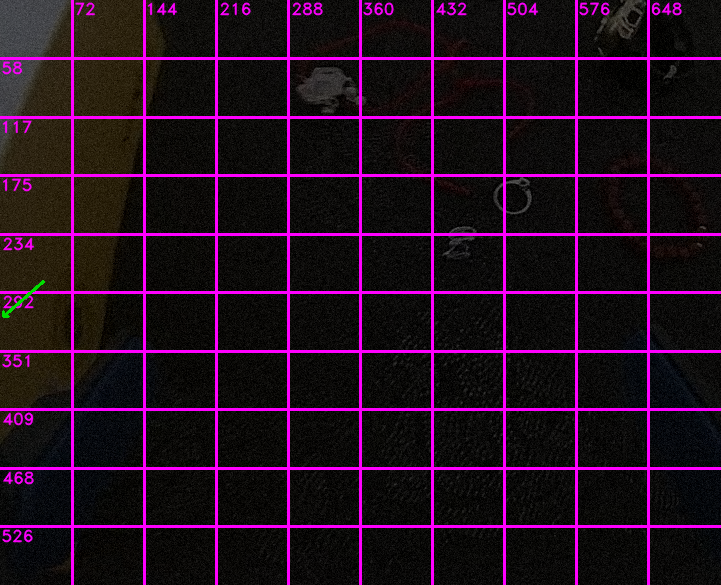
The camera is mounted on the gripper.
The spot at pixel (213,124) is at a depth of 11.9 inches.
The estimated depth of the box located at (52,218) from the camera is 7.8 inches.
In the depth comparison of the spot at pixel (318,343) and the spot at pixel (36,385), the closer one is the spot at pixel (36,385).
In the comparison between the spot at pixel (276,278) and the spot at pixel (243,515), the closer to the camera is the spot at pixel (243,515).
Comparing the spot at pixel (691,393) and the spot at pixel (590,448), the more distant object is the spot at pixel (590,448).
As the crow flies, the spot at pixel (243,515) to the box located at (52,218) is 5.5 inches.
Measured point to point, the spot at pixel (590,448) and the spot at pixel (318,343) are 5.0 inches apart.
